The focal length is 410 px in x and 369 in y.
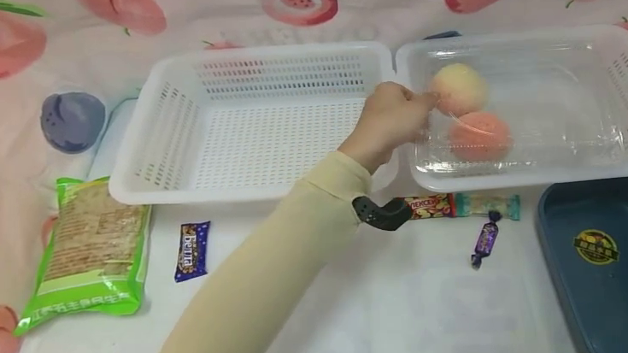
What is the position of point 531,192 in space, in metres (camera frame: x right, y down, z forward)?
(0.296, 0.027, 0.521)

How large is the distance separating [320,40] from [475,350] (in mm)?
495

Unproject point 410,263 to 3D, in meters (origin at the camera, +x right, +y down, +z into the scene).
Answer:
(0.124, 0.124, 0.523)

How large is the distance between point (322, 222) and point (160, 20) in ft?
1.277

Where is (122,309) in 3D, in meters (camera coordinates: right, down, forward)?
(-0.222, 0.174, 0.567)

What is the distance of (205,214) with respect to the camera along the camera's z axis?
629 millimetres

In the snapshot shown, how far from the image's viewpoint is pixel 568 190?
50.7cm

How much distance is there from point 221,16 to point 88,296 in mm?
422

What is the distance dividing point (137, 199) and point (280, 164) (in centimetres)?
18.8

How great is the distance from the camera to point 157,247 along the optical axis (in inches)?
24.18

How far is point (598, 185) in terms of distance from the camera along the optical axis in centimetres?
49.5

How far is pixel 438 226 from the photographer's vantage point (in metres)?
0.532

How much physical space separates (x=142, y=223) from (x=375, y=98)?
1.263 feet

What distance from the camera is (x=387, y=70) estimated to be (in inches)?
21.99

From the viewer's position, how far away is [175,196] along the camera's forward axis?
0.606 meters

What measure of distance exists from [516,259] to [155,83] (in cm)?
56.5

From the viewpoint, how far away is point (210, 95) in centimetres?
69.9

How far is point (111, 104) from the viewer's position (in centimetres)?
74.1
